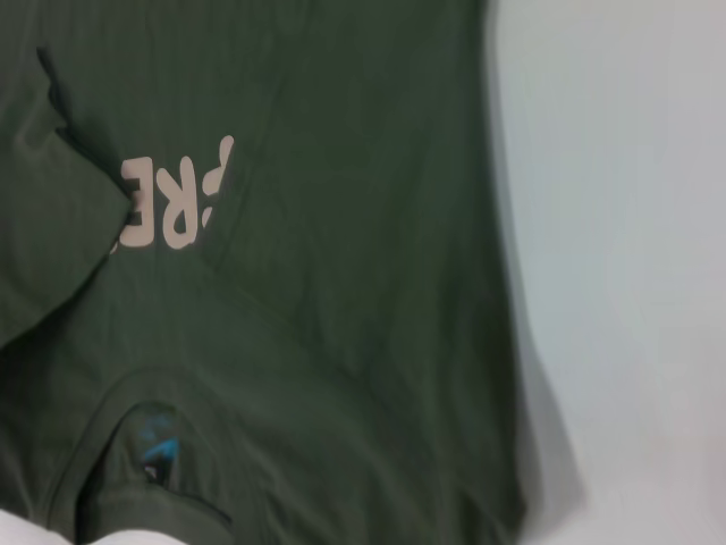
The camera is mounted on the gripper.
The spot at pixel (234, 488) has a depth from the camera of 14 inches.
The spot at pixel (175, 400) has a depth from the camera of 16 inches.
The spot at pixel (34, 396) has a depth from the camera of 19 inches.
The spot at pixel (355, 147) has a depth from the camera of 12 inches.
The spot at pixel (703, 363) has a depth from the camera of 9 inches.
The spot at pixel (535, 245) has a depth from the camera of 10 inches.
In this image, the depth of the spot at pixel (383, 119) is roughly 12 inches.
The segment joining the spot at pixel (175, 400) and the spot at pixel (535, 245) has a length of 9 inches.
